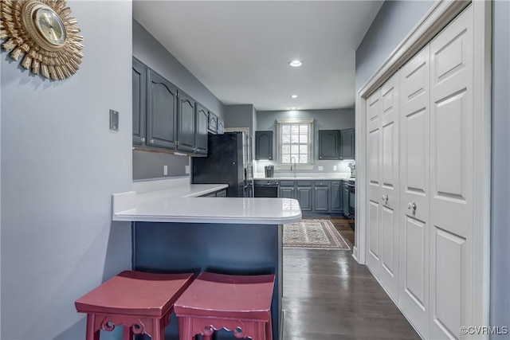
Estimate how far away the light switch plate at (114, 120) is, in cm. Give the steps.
Opposite edges: (114, 110), (114, 131)
Actual size ≈ 11.3 cm
Apparent size = 131 − 110 = 21 px
Focal length ≈ 250 px
Depth = focal length × actual size ÷ apparent size = 250 × 11.3 ÷ 21 = 134.5 cm
